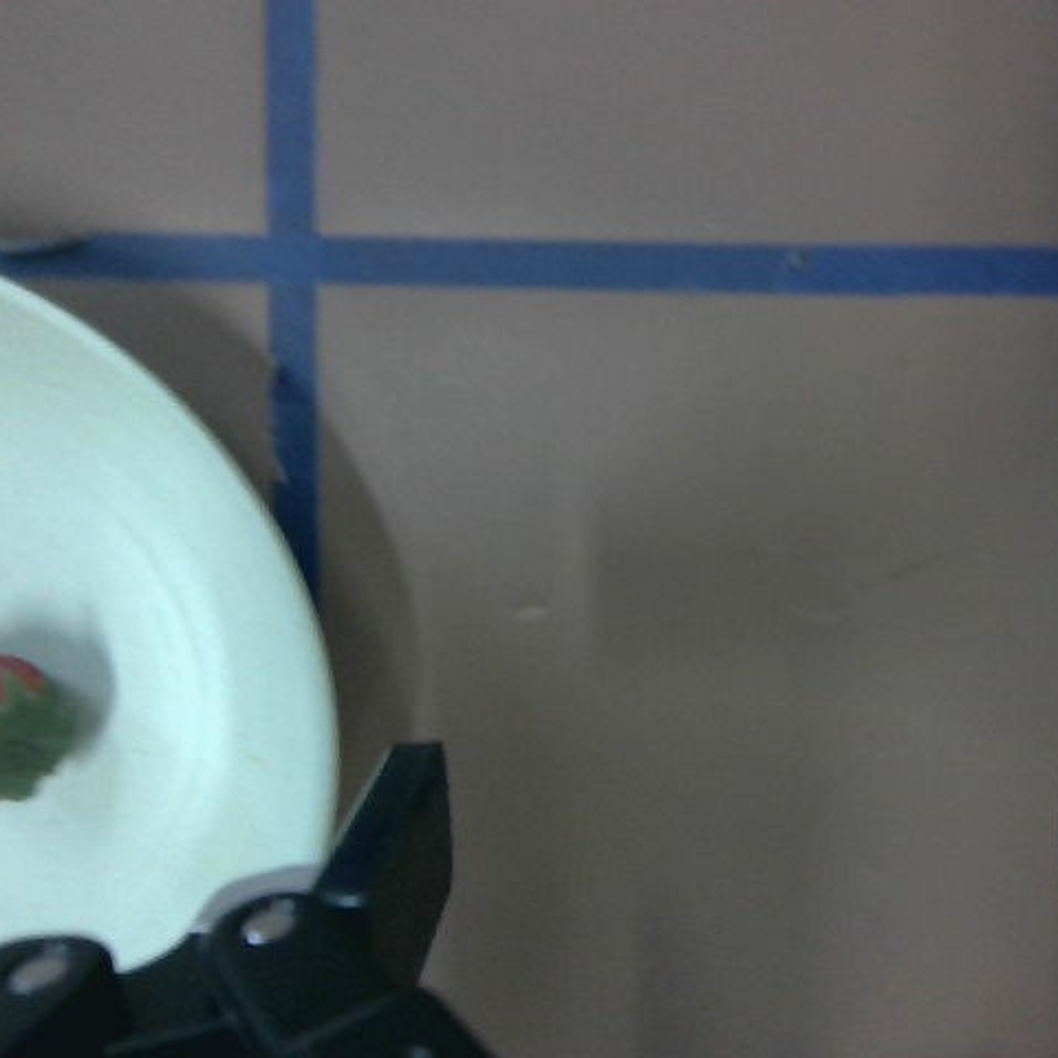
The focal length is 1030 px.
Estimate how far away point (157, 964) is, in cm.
10.2
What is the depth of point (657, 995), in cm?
23.6
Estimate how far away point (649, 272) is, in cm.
20.4
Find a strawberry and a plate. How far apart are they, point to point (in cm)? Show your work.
Strawberry: at (16, 728), depth: about 21.5 cm
Plate: at (124, 563), depth: about 21.0 cm
Gap in the image plane: about 4.3 cm
Depth gap = 21.5 - 21.0 = 0.5 cm
Distance = sqrt(gap in the image plane^2 + depth gap^2) = sqrt(4.3^2 + 0.5^2) = 4.3 cm
